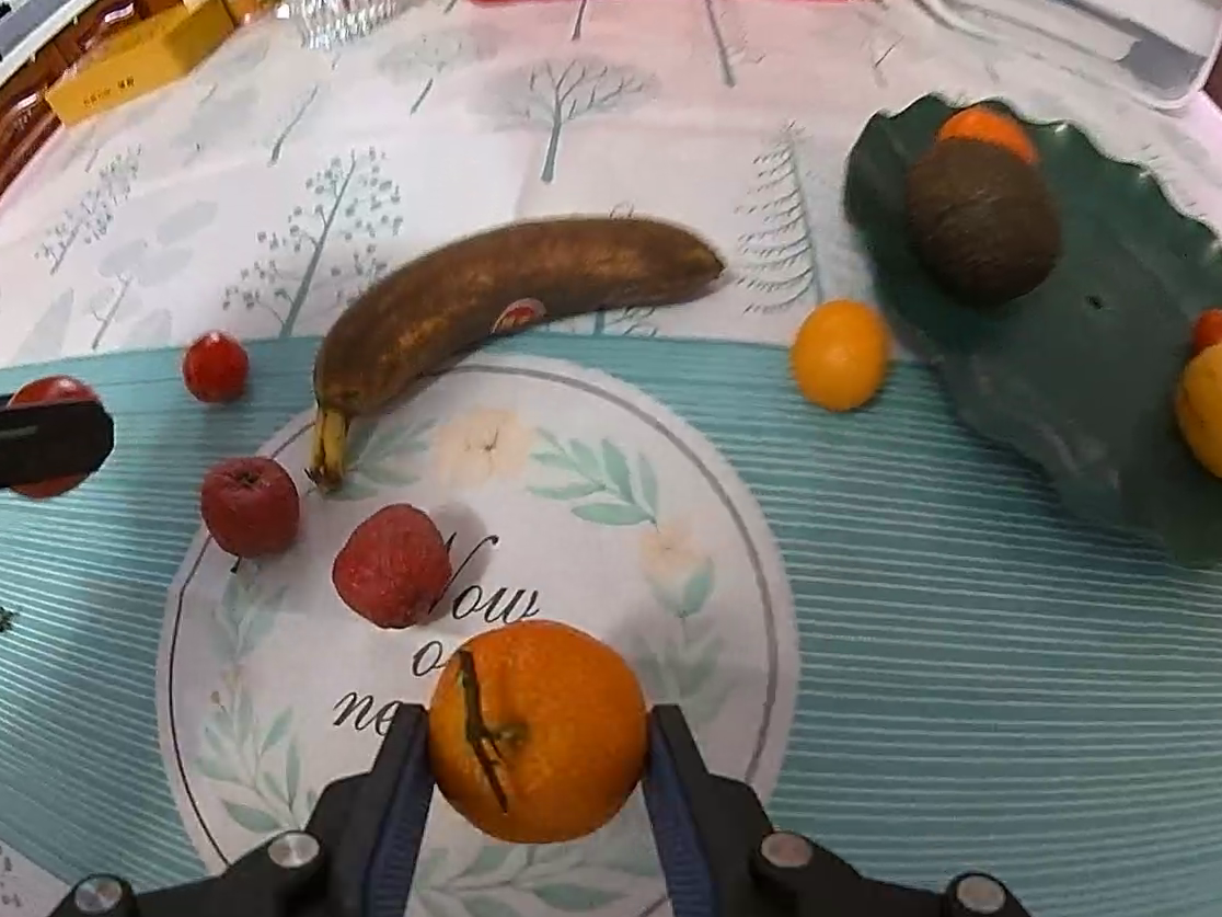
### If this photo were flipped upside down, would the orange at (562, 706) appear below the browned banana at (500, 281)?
no

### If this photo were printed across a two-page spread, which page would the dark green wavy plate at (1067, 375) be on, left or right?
right

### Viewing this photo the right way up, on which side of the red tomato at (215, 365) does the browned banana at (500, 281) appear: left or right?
right

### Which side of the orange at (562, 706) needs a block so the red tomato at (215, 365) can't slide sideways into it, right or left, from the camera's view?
left

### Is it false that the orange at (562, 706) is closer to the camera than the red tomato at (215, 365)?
no

